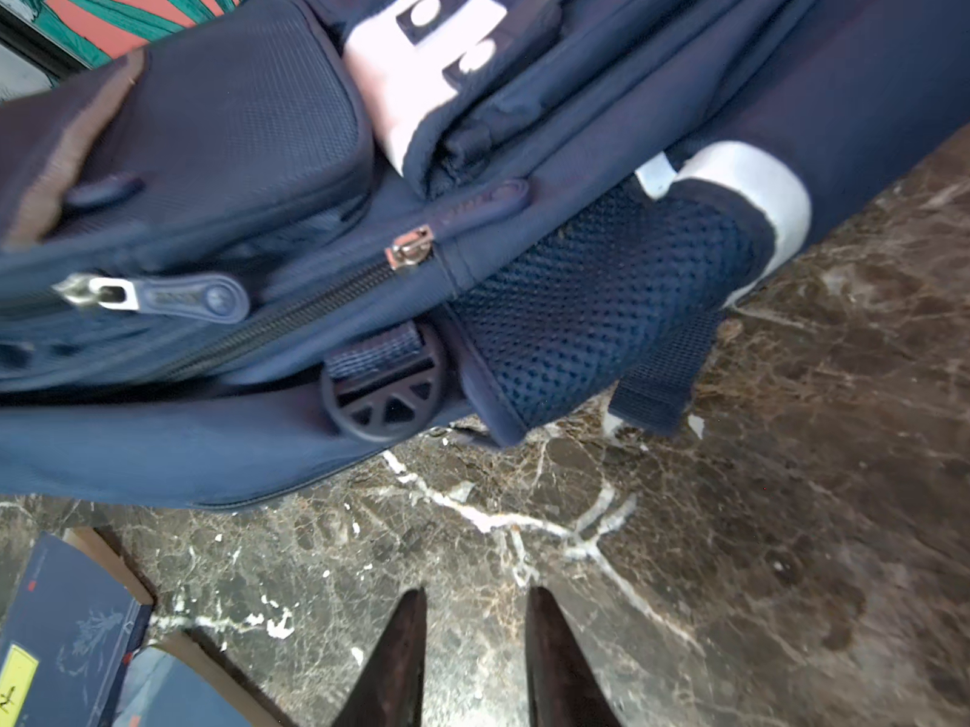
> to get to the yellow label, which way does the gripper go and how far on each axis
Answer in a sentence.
The hand-frame displacement from the fingertips to the yellow label is 33.9 cm to the left, 23.5 cm down and 12.0 cm forward.
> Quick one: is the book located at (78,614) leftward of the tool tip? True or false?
True.
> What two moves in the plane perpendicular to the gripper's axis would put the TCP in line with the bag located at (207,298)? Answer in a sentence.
The sideways and vertical offset from the gripper's axis to the bag located at (207,298) is 6.1 cm to the left and 5.9 cm up.
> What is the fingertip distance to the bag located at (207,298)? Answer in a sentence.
Measured from the fingertips, the bag is 9.2 cm away.
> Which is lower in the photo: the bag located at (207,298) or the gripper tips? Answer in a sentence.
In the photo, the gripper tips appear lower than the bag located at (207,298).
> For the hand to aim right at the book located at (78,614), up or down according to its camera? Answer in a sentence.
In the wrist camera frame, the gripper points at the book located at (78,614) by going down.
